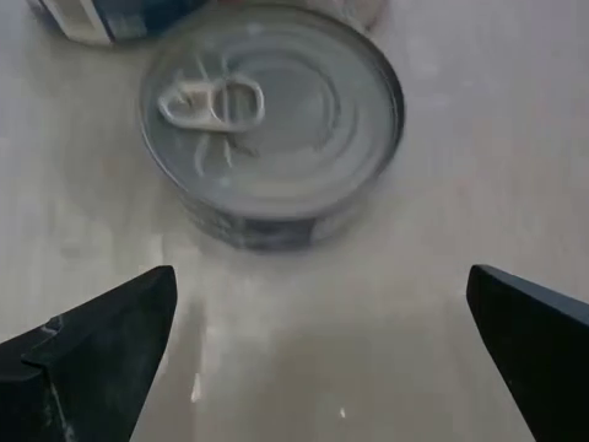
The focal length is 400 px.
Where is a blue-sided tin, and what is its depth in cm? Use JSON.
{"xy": [97, 22], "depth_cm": 15.8}
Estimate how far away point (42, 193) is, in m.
0.146
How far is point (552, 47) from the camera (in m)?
0.197
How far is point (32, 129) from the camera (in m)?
0.155
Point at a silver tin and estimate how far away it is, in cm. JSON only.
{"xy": [324, 157], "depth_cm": 12.4}
